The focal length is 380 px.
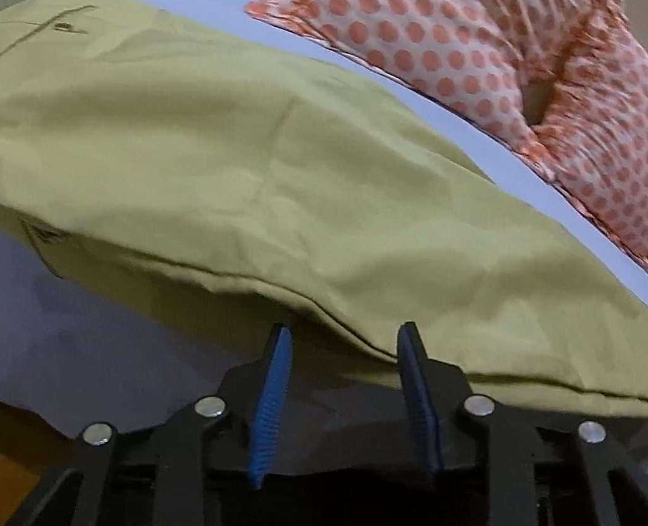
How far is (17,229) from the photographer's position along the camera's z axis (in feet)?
0.361

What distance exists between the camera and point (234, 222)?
5.59 inches

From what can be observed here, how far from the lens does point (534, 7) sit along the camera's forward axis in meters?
0.461

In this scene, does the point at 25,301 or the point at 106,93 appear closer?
the point at 106,93

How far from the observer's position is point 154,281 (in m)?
0.128

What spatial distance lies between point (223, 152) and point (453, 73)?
0.432m

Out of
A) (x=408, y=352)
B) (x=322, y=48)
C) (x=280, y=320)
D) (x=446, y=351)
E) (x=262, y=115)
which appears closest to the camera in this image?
(x=408, y=352)

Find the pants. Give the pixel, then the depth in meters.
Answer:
[234,158], 0.179 meters

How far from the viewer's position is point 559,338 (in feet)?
0.752

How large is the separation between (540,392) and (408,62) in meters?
0.440

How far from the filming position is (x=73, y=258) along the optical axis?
119 millimetres

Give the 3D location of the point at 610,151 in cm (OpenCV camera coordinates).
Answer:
(51.0, -19.4, 52.3)

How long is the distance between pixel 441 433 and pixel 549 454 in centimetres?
2.4

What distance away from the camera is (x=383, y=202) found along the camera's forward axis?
0.226 m

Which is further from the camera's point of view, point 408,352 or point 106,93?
point 106,93

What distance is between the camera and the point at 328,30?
0.432 metres

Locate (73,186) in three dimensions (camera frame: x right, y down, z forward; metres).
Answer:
(-0.096, -0.028, 0.121)

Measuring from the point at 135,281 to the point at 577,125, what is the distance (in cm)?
72.6
